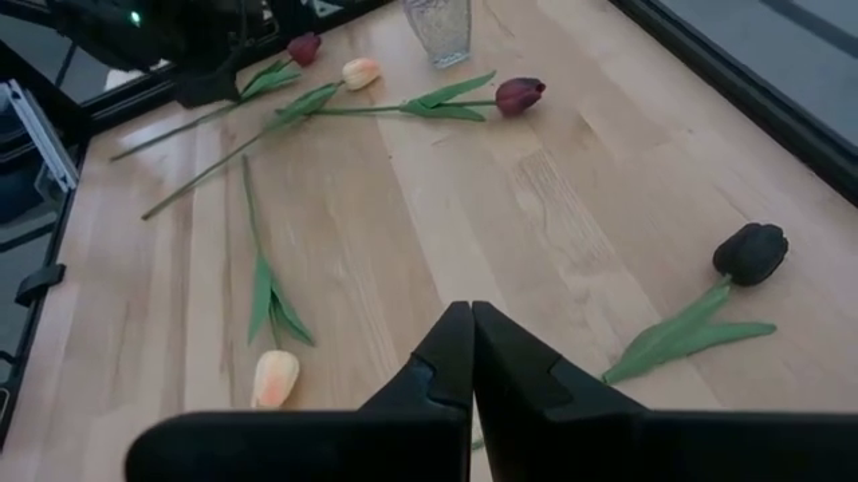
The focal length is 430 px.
To make the yellow tulip near (362, 71) bump the dark red tulip near (516, 95) by a sideways shove, should the shove go leftward or rightward, as the camera sees it? Answer: Rightward
Looking at this photo, which side of the dark red tulip near (516, 95) holds the yellow tulip near (362, 71), left or right? Answer: Left
